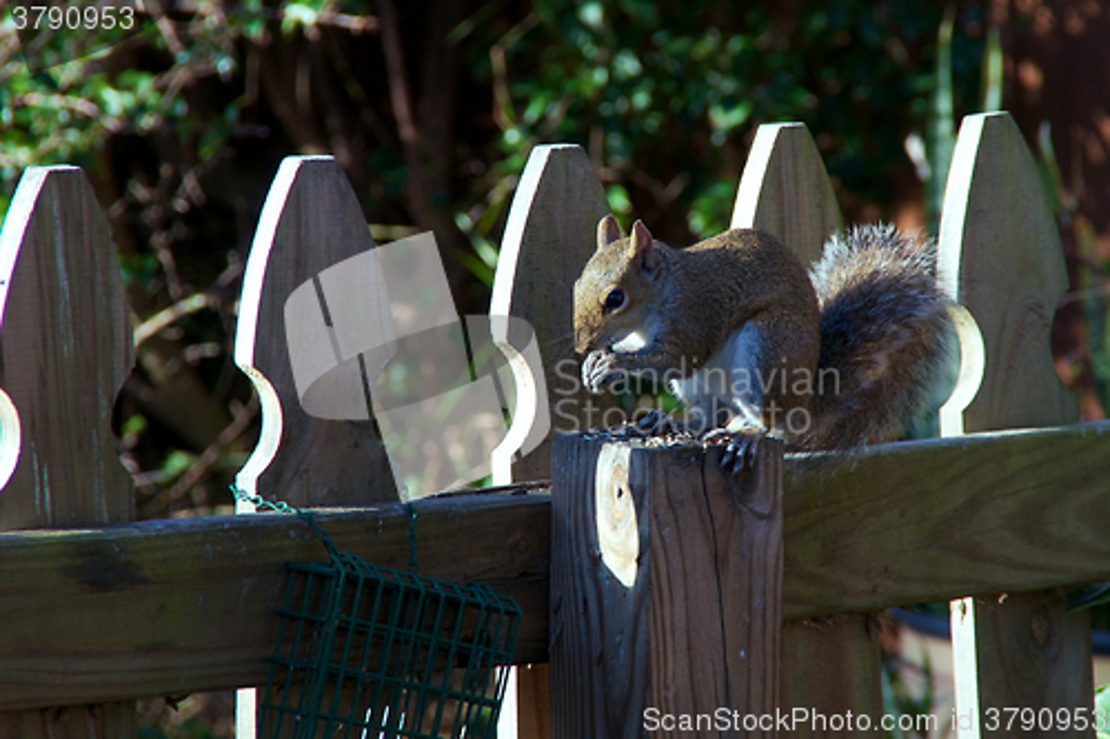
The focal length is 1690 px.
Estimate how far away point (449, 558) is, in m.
0.94
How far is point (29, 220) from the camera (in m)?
0.88
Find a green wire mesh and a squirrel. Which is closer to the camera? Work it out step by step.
Green wire mesh: at (387, 655), depth ≈ 90.9 cm
Squirrel: at (767, 331), depth ≈ 111.0 cm
Compare the depths: 90.9 < 111.0
Answer: green wire mesh
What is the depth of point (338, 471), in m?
0.95
